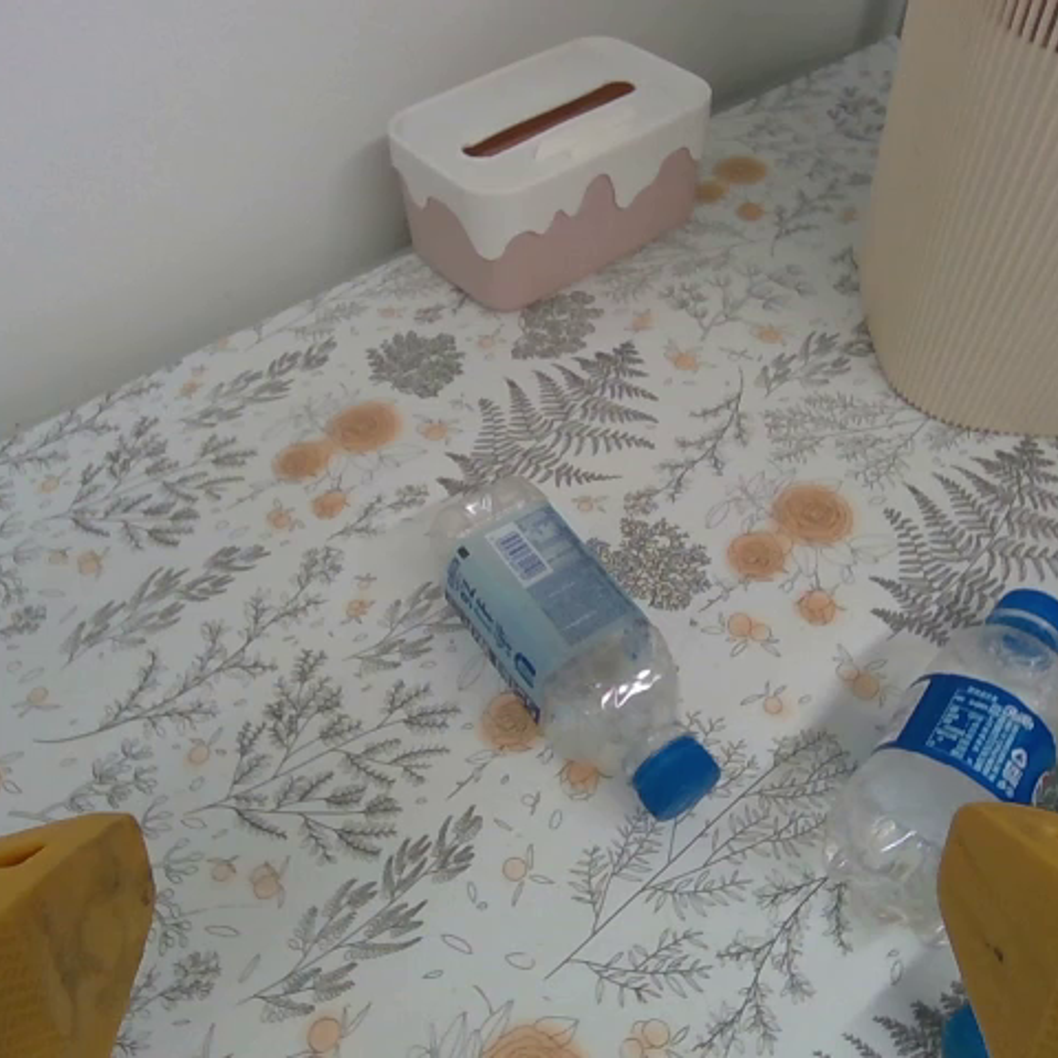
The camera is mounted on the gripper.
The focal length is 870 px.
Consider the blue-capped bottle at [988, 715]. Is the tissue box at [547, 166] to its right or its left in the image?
left
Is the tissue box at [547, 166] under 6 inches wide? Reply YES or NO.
NO
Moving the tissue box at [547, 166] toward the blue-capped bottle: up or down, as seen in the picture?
down
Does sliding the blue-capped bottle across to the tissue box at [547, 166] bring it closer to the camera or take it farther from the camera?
farther
